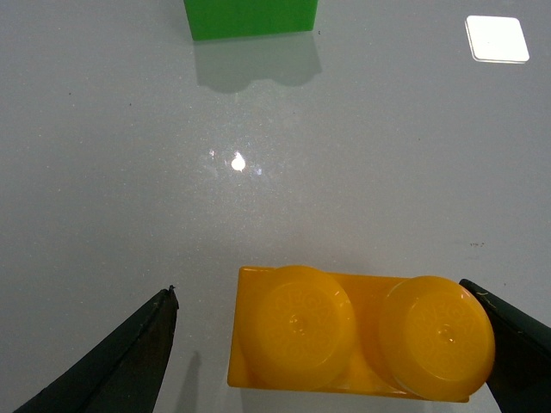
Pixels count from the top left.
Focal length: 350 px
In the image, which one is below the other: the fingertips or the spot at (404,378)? the spot at (404,378)
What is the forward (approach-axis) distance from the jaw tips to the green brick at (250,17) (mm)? approximately 119 mm
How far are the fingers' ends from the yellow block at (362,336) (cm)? approximately 2.4 cm
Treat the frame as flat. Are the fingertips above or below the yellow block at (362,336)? above
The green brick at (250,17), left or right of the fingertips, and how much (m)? left by 0.021 m
